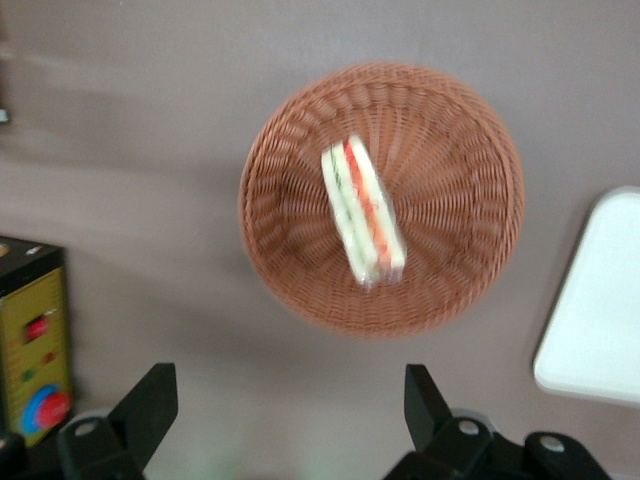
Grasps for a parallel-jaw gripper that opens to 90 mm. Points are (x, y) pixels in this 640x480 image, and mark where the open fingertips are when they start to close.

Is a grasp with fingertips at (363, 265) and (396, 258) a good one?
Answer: No

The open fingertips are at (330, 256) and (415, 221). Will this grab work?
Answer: Yes

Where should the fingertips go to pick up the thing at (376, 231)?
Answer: [[323, 244], [414, 219]]

